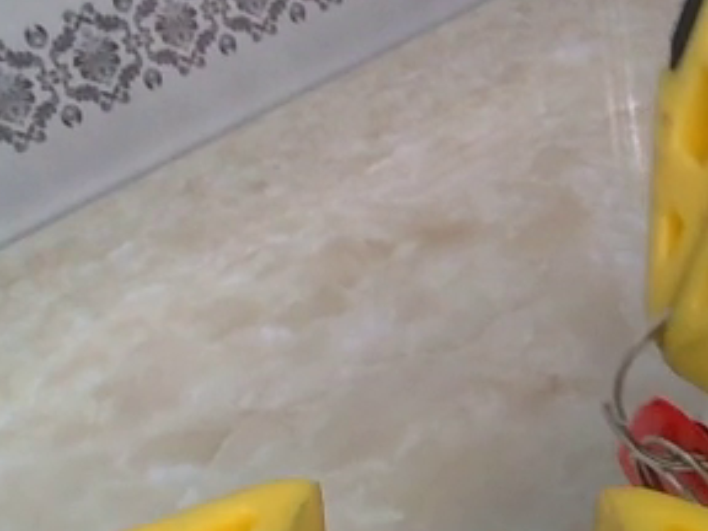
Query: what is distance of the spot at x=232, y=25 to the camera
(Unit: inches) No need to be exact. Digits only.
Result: 27
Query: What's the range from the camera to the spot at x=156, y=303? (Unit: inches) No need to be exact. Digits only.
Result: 20
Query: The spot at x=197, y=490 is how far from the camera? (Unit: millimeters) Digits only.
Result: 395
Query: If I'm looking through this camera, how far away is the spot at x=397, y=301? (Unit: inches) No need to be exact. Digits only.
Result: 18
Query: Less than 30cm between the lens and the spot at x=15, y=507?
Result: no
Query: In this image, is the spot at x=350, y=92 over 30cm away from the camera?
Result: yes
